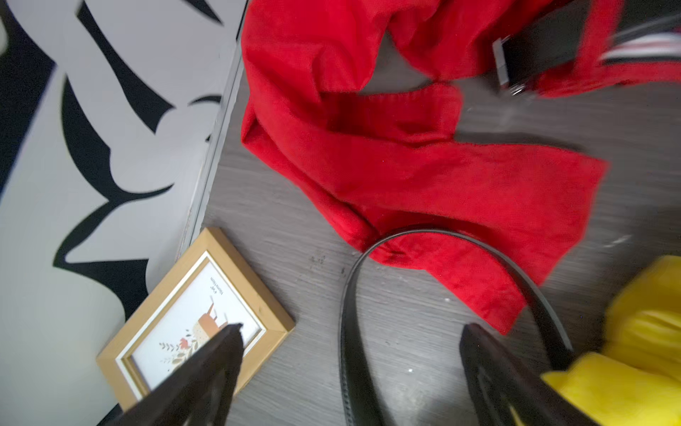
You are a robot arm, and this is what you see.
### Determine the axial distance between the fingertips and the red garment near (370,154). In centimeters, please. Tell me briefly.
About 14.0 centimeters along the axis.

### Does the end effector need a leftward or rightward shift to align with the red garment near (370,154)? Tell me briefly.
Right for the red garment near (370,154).

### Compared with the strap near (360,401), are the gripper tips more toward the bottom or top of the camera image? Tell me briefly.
The gripper tips are nearer the top of the camera image than the strap near (360,401).

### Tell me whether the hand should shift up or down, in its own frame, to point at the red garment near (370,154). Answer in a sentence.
In the gripper frame, pointing straight at the red garment near (370,154) requires the gripper to move up.

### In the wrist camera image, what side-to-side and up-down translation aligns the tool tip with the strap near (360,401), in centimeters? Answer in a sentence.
Correction is 1.3 centimeters to the right and 16.8 centimeters down.

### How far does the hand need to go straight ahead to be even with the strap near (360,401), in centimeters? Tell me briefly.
Roughly 6.0 centimeters.

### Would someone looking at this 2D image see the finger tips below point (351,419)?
No.

